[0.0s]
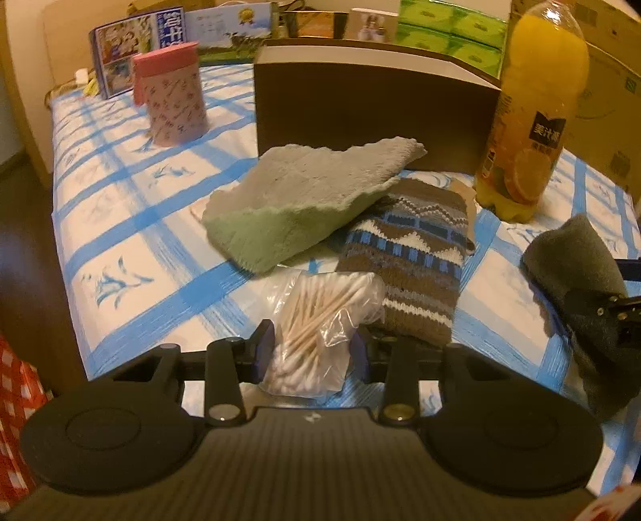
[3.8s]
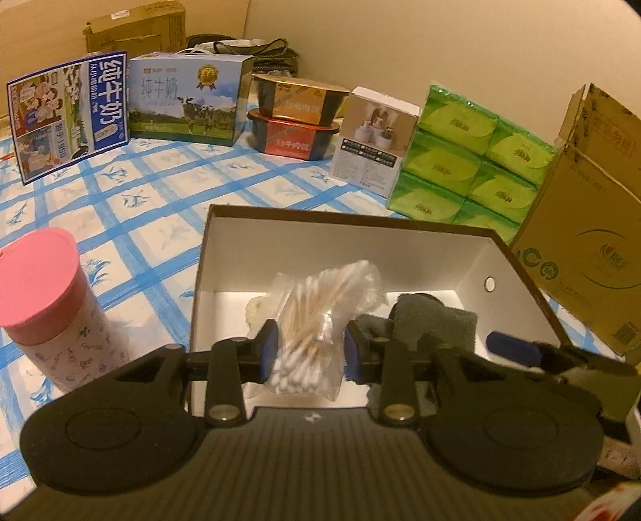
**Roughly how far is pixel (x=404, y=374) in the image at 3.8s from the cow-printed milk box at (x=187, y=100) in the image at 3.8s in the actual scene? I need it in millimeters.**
About 670 mm

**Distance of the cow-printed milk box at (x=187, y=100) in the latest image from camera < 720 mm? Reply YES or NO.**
YES

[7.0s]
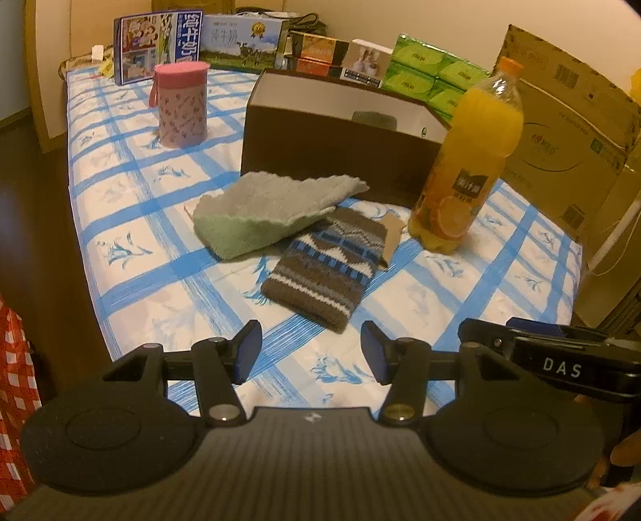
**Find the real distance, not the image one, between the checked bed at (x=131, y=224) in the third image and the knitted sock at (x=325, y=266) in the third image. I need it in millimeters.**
About 235 mm

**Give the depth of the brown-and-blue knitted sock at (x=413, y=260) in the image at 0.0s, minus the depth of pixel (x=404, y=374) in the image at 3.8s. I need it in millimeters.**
128 mm

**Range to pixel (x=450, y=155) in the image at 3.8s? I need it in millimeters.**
About 464 mm

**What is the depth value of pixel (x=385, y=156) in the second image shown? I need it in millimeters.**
About 540 mm

